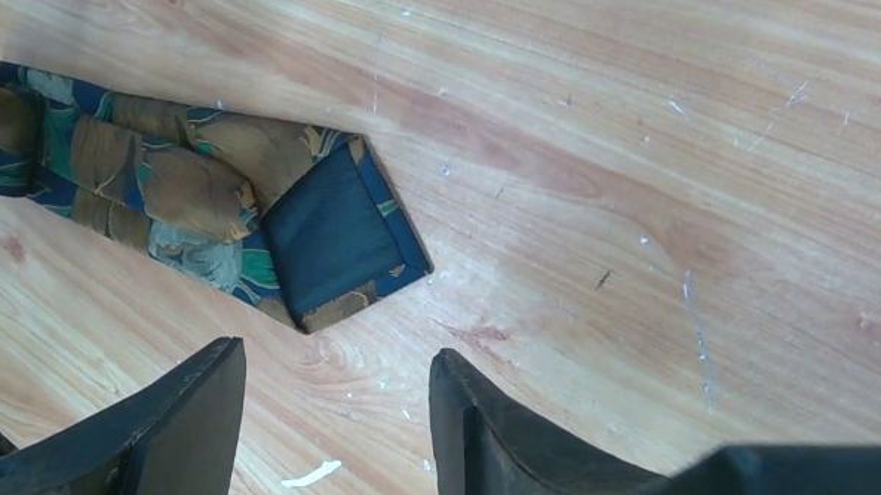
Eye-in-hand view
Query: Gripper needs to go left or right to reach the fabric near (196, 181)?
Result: It's left for the fabric near (196, 181).
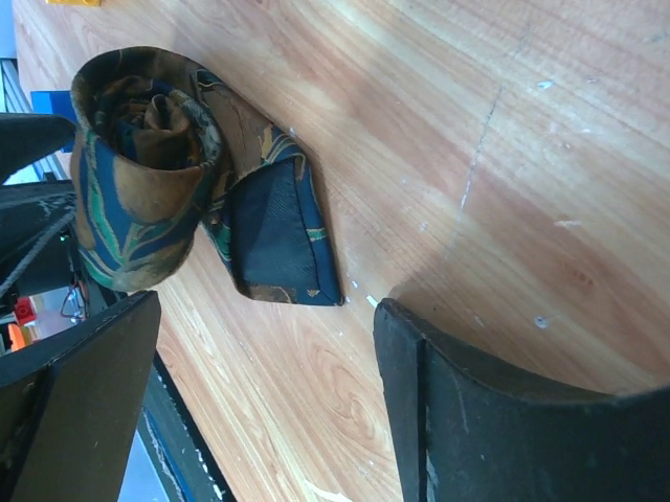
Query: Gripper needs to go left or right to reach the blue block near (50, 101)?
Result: It's left for the blue block near (50, 101).
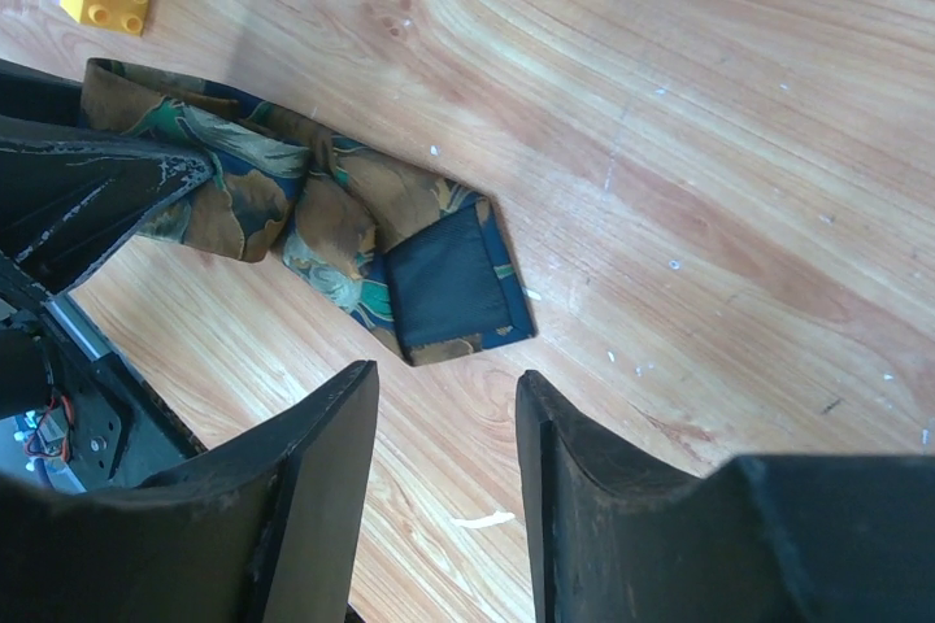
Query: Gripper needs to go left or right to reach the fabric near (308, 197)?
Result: It's left for the fabric near (308, 197).
